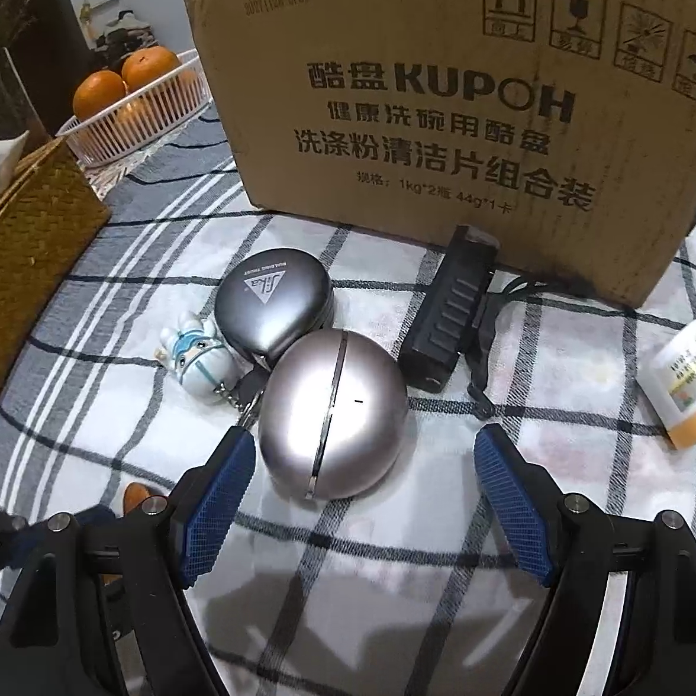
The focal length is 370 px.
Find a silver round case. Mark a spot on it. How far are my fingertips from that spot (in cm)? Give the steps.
Where the fingertips would meet: pixel (366, 434), depth ≈ 12.9 cm
Silver round case: pixel (333, 408), depth ≈ 11.3 cm
Forward = object depth - fingertip depth = 11.3 - 12.9 = -1.6 cm
Right of the fingertips ≈ -1.0 cm
Down from the fingertips ≈ -1.3 cm
Distance = √(forward² + right² + down²) = √((-1.6)² + (-1.0)² + (-1.3)²) = 2.3 cm
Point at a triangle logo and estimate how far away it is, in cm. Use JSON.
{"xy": [264, 286], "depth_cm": 14.6}
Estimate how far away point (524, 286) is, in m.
0.162
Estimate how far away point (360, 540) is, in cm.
11.3
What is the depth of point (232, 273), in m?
0.157
